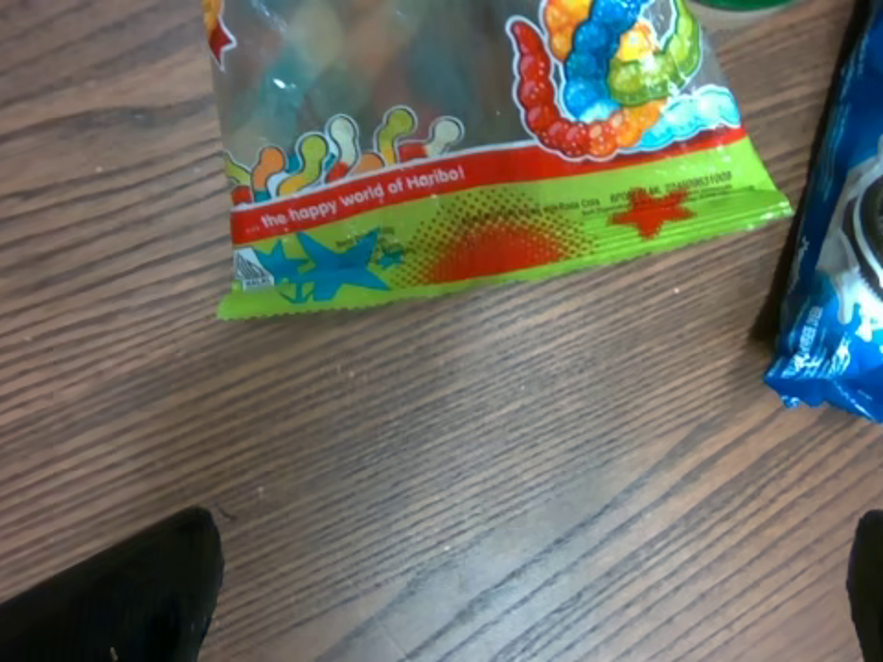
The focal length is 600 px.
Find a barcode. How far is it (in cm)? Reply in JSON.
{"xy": [256, 278], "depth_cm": 16.1}
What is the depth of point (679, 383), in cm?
20.2
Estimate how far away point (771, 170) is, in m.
0.200
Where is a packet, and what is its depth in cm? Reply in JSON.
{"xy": [477, 140], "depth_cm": 13.9}
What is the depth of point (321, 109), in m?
0.139
